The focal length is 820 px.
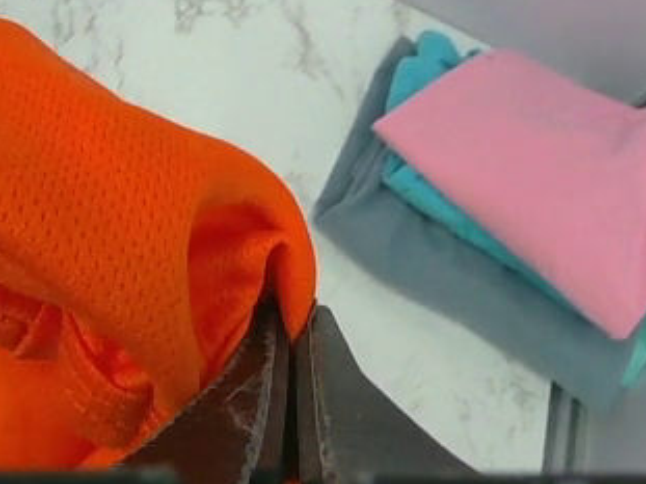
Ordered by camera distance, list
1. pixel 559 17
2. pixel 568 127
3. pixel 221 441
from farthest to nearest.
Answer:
pixel 559 17 > pixel 568 127 > pixel 221 441

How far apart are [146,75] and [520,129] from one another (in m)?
0.279

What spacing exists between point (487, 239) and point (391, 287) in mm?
80

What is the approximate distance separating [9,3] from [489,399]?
0.462m

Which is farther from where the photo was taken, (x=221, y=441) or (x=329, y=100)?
(x=329, y=100)

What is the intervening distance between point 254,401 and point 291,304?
41 mm

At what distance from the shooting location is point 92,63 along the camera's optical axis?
23.34 inches

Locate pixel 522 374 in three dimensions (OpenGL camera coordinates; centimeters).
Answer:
(15.3, -10.2, -63.3)

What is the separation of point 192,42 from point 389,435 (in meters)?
0.585

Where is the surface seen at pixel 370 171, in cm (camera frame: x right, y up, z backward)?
(3.6, 5.4, -61.5)

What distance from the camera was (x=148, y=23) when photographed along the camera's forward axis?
2.051 feet

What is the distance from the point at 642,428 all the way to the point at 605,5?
0.349m

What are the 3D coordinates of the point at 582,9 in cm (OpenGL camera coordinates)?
(22.4, 20.1, -69.7)

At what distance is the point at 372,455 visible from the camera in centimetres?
8.1

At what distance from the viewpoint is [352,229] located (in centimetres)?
58.4

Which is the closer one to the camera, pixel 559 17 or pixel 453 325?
pixel 453 325

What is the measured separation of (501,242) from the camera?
1.865 feet

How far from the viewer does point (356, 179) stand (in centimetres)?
62.1

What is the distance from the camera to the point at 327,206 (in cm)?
61.6

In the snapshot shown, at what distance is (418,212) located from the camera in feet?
1.970

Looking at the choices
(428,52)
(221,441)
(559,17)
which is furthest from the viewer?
(559,17)

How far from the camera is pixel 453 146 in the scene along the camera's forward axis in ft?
1.874

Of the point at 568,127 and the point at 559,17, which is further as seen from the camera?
the point at 559,17
